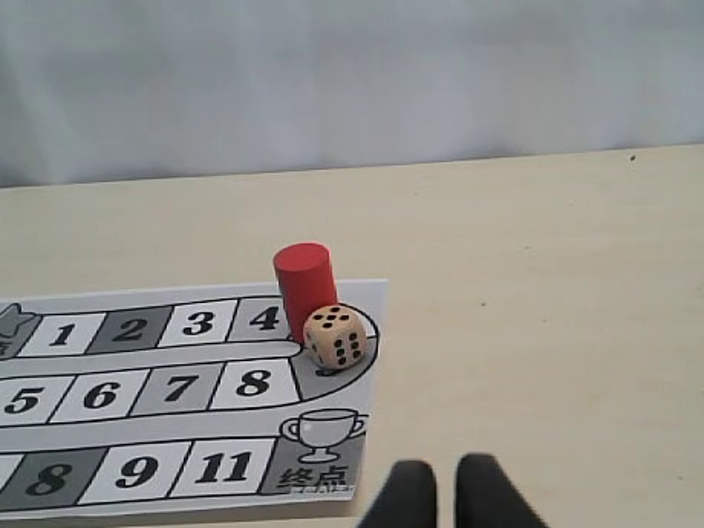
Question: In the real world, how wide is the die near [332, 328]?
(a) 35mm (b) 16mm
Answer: a

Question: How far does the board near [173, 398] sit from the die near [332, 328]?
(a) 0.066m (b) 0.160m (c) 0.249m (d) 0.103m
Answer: d

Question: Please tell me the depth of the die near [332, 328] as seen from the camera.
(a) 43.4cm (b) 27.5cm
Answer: a

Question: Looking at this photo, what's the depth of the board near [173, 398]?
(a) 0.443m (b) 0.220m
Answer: a

